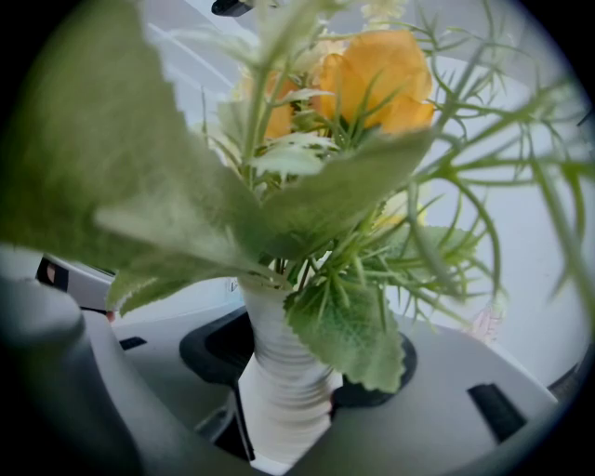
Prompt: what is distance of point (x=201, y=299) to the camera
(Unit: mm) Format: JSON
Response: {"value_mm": 483}

